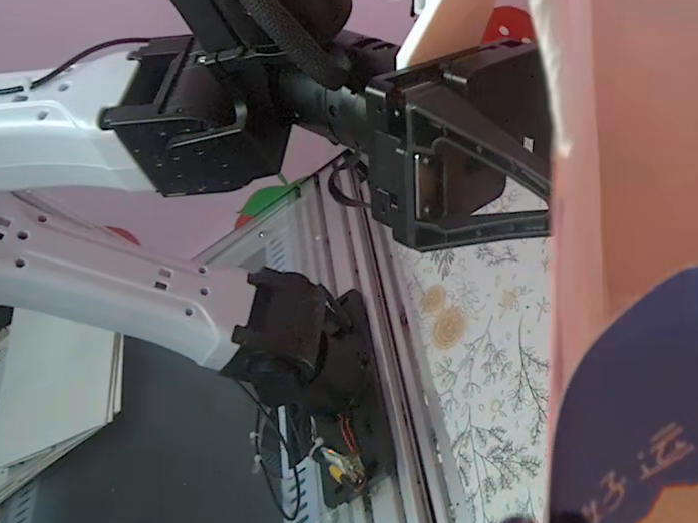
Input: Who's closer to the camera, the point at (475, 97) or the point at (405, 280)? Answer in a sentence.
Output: In the depth comparison of the point at (475, 97) and the point at (405, 280), the closer one is the point at (475, 97).
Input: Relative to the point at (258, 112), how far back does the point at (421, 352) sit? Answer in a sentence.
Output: From the viewpoint, the point at (421, 352) is farther than the point at (258, 112) by approximately 12.1 in.
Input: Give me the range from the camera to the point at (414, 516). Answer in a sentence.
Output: The estimated depth of the point at (414, 516) from the camera is 22.9 in.
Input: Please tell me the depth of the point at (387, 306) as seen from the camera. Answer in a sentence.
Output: The estimated depth of the point at (387, 306) from the camera is 28.4 in.
